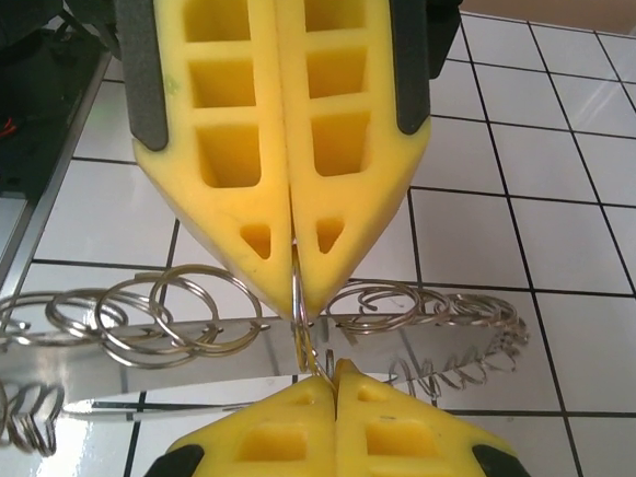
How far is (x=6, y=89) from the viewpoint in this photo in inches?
13.44

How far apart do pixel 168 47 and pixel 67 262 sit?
12.02 inches

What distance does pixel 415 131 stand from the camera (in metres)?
0.074

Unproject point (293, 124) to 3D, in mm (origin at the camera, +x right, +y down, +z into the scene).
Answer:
(-4, -19, 72)

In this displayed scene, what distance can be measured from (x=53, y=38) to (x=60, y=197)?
0.189 meters

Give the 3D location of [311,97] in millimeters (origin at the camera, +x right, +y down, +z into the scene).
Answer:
(-1, -26, 79)

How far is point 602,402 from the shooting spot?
0.319 metres

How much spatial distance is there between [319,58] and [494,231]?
0.356 m

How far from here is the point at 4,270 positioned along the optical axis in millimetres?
314

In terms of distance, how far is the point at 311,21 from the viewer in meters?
0.078

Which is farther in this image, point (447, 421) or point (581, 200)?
point (581, 200)

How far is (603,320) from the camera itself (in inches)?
14.03

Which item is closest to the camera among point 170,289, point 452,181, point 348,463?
point 348,463

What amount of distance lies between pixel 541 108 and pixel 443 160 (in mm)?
162

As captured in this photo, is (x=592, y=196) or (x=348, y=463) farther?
(x=592, y=196)

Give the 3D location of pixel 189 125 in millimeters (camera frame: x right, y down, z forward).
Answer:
(-21, -19, 72)

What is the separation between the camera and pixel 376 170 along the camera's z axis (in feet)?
0.241

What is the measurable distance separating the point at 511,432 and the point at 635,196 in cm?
29.6

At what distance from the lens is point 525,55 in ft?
1.772

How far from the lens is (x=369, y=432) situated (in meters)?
0.068

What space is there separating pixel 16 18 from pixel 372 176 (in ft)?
1.121

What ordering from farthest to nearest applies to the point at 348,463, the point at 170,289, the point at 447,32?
the point at 170,289
the point at 447,32
the point at 348,463

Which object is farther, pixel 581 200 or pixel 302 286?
pixel 581 200
